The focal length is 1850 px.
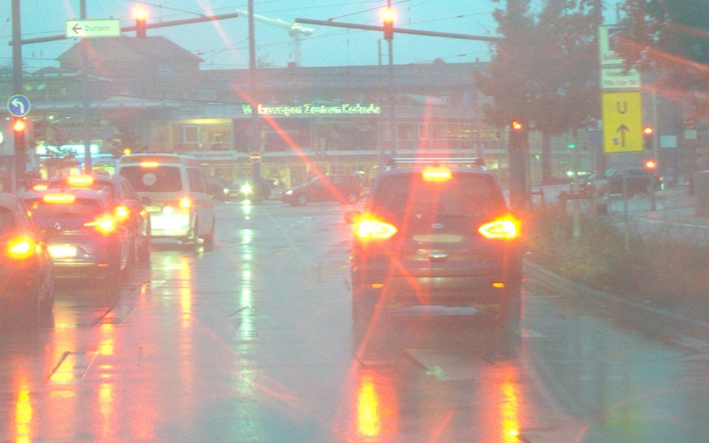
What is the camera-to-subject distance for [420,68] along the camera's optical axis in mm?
26999

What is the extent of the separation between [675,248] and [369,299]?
8795 millimetres

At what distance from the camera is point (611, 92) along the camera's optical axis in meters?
26.7

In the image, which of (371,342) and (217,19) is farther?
(217,19)

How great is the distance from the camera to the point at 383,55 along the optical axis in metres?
26.9

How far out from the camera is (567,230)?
1058 inches

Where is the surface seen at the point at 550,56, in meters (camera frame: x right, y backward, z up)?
(2.85, -26.83, 2.39)

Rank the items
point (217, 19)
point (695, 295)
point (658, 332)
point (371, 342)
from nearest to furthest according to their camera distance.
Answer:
point (371, 342) < point (695, 295) < point (658, 332) < point (217, 19)

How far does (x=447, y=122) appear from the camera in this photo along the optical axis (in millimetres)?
26940

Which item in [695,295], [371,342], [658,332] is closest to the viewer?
[371,342]

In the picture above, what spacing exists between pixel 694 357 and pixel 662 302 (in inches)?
36.0

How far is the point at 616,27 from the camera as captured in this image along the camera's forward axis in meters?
26.5

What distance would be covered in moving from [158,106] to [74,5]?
11.7 ft

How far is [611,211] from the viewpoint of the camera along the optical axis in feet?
87.9

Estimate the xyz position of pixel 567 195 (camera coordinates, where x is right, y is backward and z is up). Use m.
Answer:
(3.10, -26.84, 0.38)

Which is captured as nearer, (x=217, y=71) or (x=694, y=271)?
(x=694, y=271)

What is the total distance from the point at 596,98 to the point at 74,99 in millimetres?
26893

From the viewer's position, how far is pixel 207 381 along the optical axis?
169 feet

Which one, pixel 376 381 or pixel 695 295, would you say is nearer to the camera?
pixel 376 381

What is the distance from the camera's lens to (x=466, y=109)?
26.9 metres

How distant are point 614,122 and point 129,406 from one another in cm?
2759

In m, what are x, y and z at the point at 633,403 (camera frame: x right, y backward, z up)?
(4.06, -26.79, -2.64)

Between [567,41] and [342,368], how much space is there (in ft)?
47.1
